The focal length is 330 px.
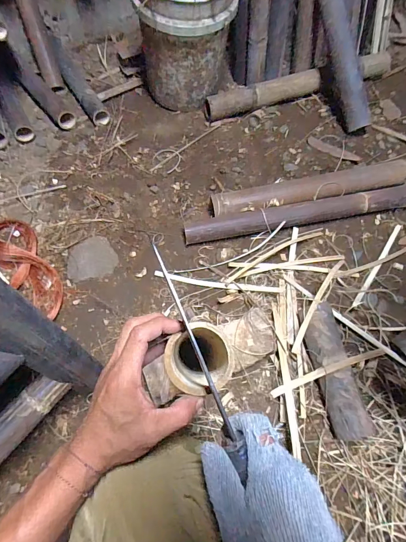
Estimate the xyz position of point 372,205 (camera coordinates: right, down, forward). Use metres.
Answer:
(0.469, -0.182, 0.899)

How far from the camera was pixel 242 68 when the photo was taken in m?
1.185

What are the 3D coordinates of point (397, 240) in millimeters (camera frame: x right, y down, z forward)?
(535, -83, 894)

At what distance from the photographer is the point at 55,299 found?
0.805 m

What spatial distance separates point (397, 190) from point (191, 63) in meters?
0.722

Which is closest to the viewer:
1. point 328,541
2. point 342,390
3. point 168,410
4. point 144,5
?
point 328,541

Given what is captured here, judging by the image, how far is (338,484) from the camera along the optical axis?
62.2 centimetres

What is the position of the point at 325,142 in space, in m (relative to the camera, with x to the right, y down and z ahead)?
(0.399, -0.416, 1.058)

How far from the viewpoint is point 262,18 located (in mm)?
1041

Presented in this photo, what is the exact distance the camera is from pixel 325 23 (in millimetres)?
1020

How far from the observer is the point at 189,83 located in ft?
3.538

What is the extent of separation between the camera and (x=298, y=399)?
68.7cm

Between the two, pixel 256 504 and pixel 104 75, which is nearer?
pixel 256 504

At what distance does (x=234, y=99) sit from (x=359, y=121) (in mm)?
414

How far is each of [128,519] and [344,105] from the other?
1179mm

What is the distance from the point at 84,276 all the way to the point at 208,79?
0.775 meters

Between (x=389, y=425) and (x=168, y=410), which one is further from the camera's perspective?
(x=389, y=425)

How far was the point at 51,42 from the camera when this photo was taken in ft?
3.821

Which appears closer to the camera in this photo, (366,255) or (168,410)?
(168,410)

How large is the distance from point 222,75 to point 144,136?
39.8cm

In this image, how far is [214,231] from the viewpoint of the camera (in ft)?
2.840

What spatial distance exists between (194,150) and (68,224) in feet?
1.555

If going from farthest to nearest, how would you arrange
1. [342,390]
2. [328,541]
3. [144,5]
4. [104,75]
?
[104,75] → [144,5] → [342,390] → [328,541]
